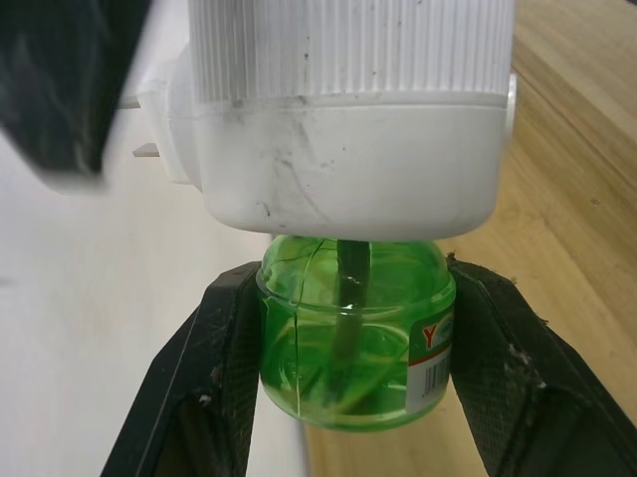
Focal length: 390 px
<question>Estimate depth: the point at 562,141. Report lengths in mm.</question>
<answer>218</answer>
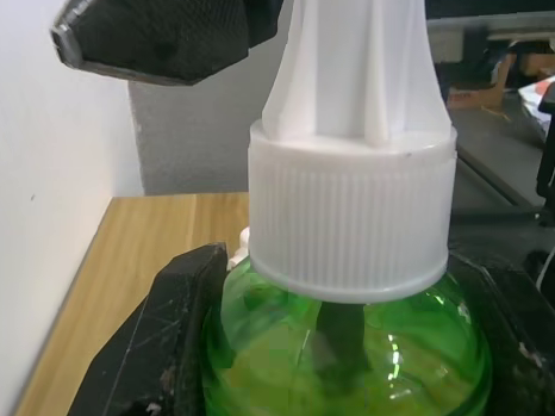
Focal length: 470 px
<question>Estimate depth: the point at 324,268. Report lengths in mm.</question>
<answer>61</answer>
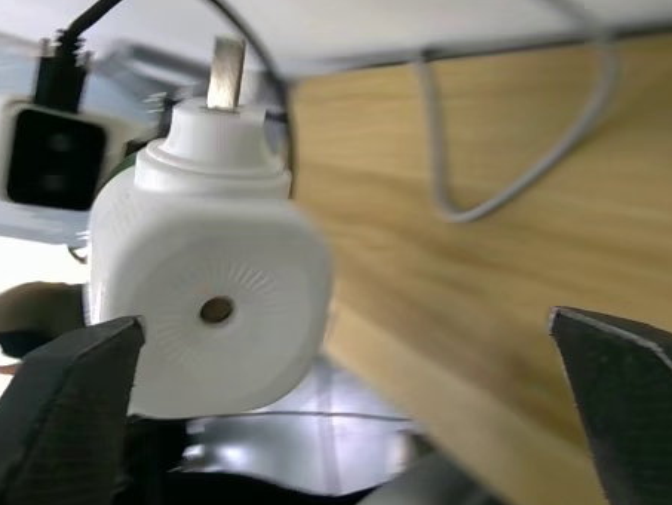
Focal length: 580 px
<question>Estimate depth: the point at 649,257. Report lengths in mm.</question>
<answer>308</answer>
